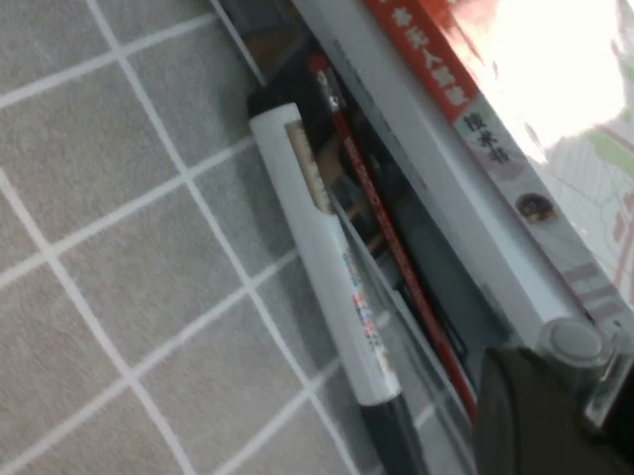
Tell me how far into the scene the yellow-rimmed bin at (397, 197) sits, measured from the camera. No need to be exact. Not in this picture
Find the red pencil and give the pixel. (388, 234)
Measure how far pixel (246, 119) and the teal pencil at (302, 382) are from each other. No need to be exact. Not visible
